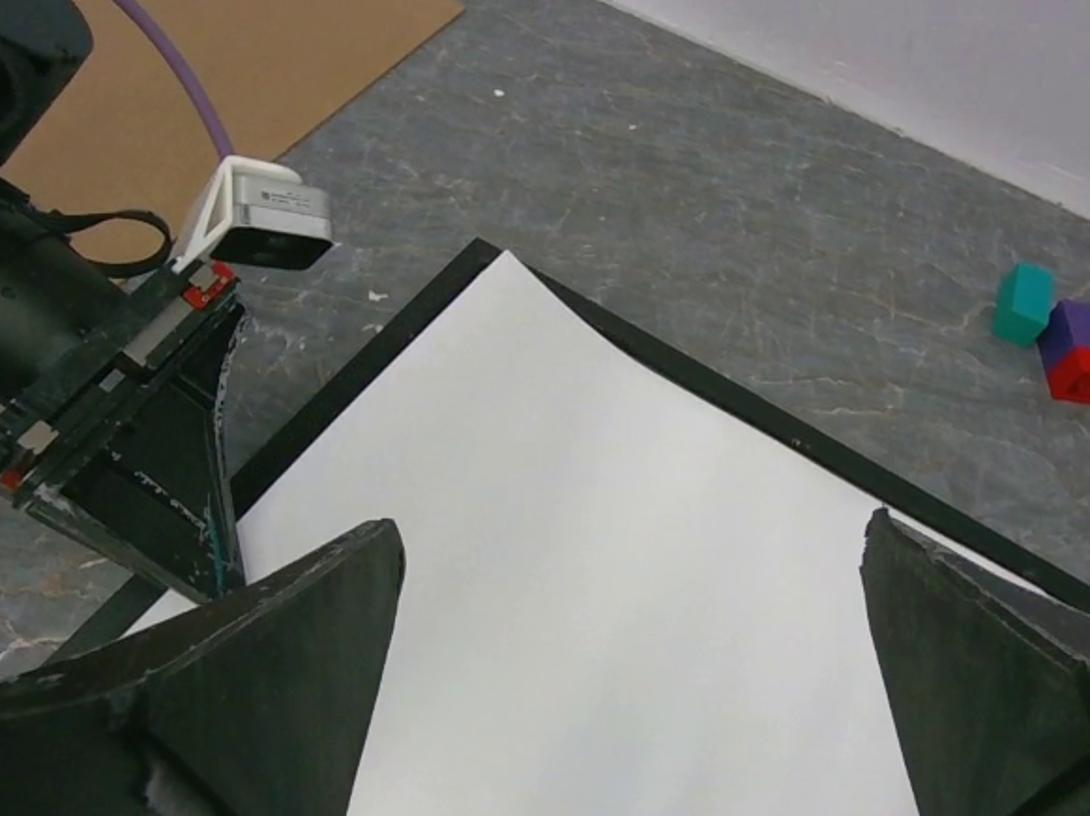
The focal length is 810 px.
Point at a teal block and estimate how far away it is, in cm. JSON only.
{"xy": [1025, 300], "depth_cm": 52.1}
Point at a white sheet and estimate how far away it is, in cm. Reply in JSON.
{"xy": [633, 736], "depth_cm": 36.9}
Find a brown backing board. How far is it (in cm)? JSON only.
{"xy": [287, 53], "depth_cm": 55.7}
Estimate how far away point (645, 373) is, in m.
0.471
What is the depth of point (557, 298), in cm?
48.7
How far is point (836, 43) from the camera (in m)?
0.626
